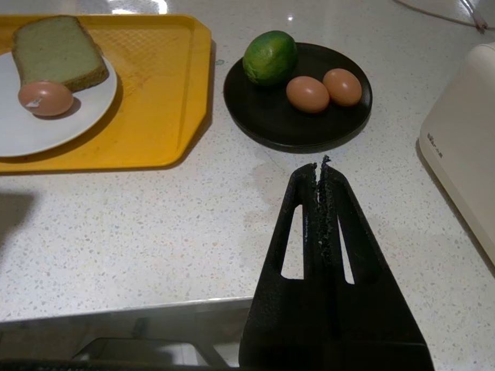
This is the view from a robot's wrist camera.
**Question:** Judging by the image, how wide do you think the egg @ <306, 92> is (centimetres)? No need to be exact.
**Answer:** 6 cm.

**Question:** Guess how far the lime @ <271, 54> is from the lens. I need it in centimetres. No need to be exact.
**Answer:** 44 cm.

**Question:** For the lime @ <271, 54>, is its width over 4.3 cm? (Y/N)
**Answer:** Y.

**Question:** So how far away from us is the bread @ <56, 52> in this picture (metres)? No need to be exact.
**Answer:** 0.47 m.

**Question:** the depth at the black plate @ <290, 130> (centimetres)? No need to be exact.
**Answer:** 45 cm.

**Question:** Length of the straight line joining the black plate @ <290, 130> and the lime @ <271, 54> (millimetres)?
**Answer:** 99 mm.

